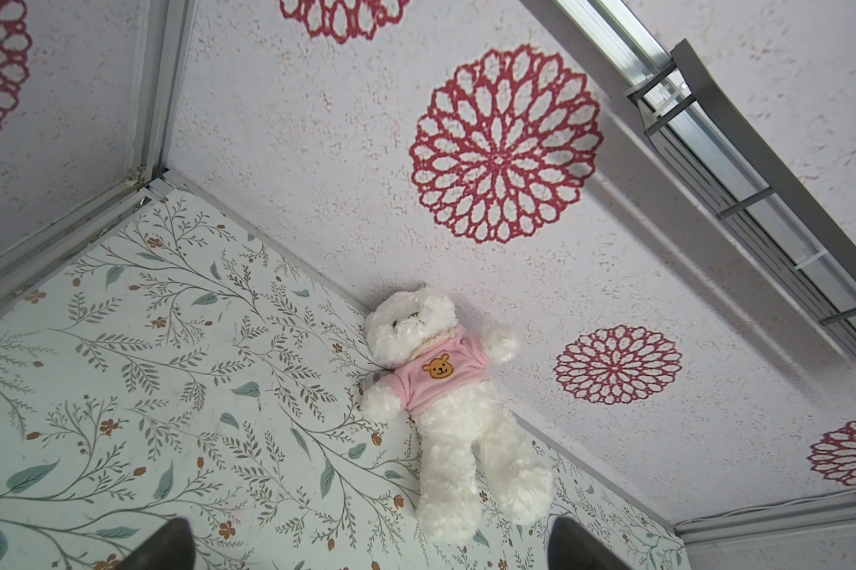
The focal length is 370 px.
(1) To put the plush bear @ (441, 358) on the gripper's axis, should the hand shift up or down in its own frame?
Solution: down
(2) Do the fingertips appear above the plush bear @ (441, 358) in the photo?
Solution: no
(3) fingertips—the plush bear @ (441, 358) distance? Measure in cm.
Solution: 40.2 cm
